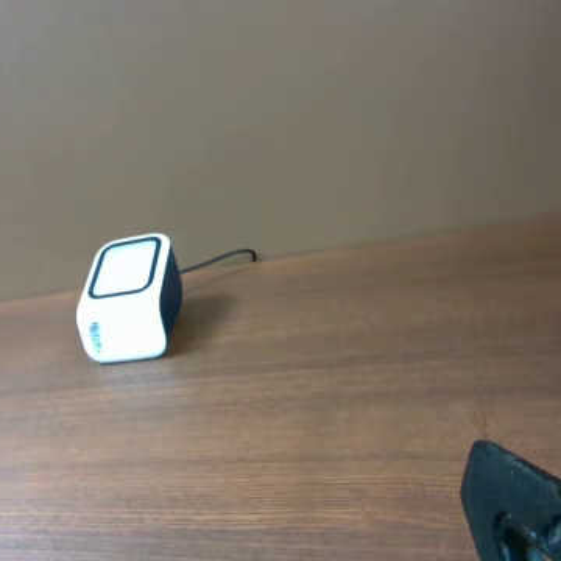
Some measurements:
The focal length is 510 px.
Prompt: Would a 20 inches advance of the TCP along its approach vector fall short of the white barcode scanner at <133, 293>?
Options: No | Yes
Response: No

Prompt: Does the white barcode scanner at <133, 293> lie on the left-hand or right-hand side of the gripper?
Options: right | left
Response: left

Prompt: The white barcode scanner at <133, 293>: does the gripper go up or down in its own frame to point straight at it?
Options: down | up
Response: down

